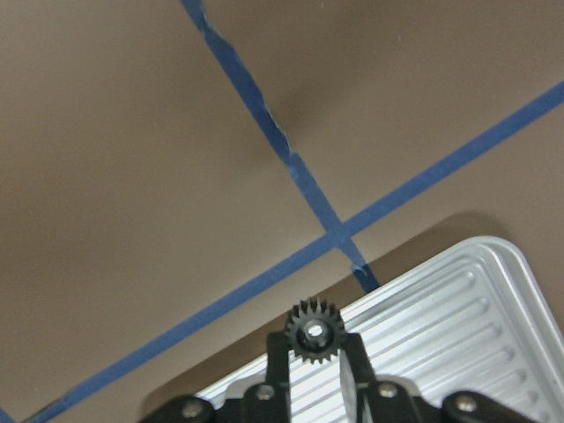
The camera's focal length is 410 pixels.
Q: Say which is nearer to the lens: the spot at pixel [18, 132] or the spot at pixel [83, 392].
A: spot at pixel [18, 132]
